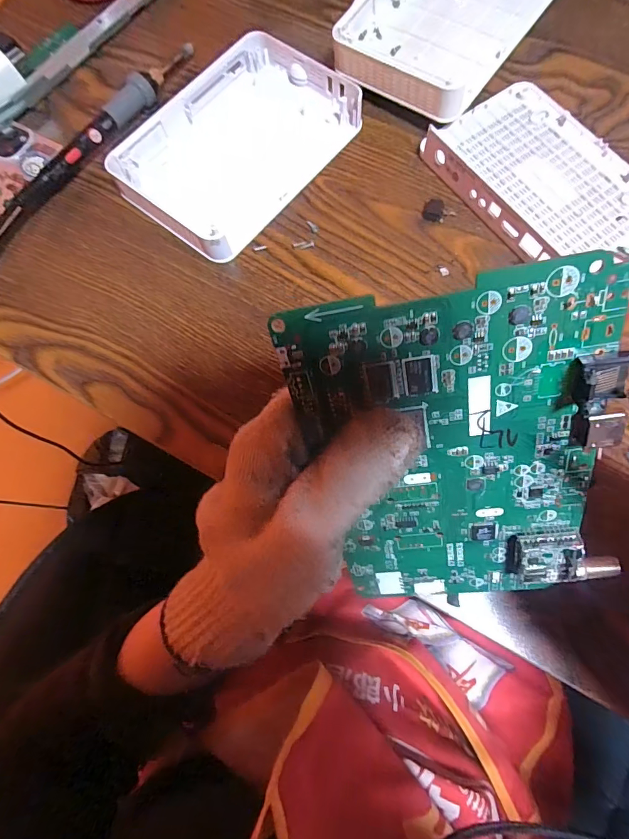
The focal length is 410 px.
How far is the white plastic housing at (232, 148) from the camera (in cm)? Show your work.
Endpoints: (313, 60), (154, 221)
Real size ≈ 17.8 cm
Size in pixels = √((313 − 154)² + (221 − 60)²) = 226 px
Distance = focal length × real size ÷ size in pixels = 410 × 17.8 ÷ 226 = 32.3 cm
